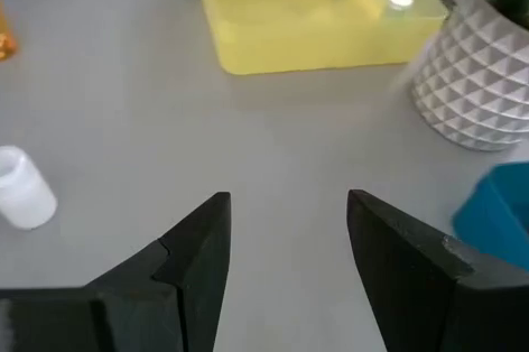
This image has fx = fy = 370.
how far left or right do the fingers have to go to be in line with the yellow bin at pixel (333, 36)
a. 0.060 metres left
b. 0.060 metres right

b

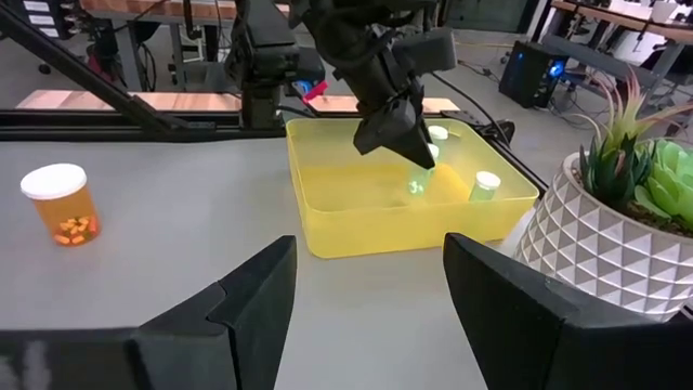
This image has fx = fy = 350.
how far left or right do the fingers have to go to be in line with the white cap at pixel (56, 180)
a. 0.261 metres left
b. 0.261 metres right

a

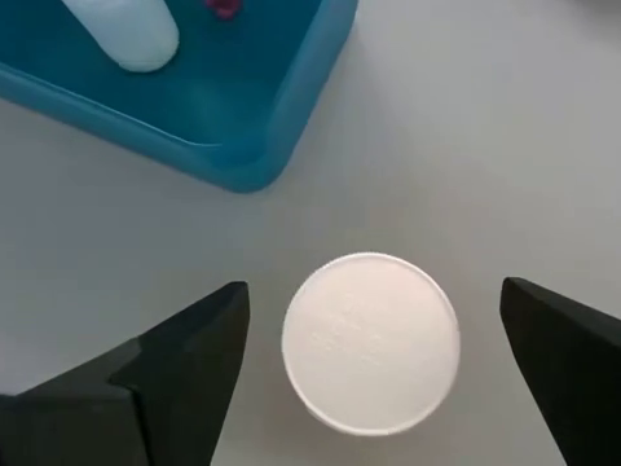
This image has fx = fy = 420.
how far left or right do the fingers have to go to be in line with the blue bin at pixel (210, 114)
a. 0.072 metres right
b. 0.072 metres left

b

